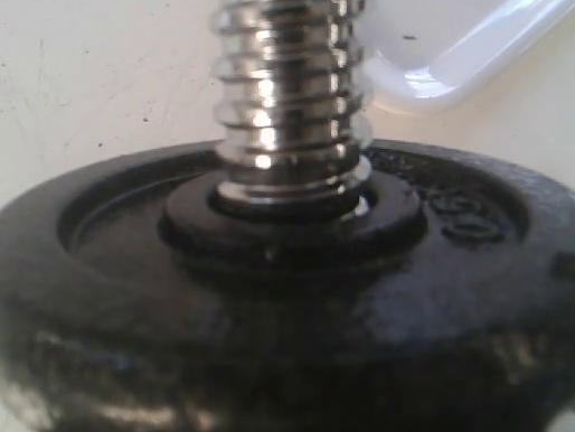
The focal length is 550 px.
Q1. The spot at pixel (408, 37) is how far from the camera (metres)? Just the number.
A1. 0.194

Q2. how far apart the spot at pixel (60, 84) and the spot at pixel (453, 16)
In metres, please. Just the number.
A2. 0.138

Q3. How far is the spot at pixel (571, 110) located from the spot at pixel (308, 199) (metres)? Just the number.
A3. 0.161

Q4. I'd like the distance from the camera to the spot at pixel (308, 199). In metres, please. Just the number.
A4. 0.094

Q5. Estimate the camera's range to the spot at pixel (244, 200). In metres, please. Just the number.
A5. 0.096

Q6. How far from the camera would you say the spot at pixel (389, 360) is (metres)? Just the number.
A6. 0.070

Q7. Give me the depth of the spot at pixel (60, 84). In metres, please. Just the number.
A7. 0.171

